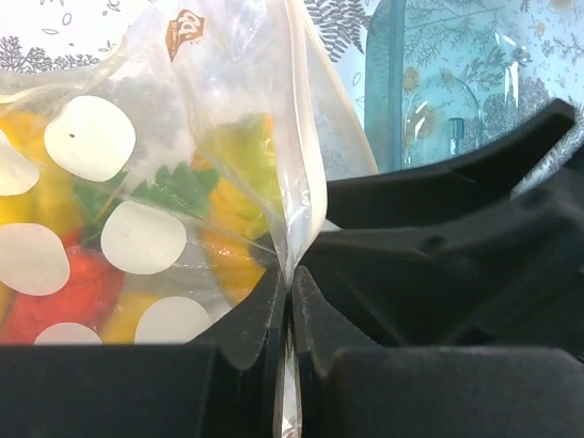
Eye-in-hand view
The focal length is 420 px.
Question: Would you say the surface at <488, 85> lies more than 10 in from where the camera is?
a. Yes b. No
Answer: a.

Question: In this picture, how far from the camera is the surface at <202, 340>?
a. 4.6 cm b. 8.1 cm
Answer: b.

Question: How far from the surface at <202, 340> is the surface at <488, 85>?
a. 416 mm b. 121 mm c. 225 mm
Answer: a.

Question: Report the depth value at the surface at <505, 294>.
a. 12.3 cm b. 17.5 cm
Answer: a.

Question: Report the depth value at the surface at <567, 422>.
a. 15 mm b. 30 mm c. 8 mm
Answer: b.

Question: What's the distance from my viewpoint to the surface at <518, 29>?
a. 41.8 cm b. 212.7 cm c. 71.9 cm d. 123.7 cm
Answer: a.

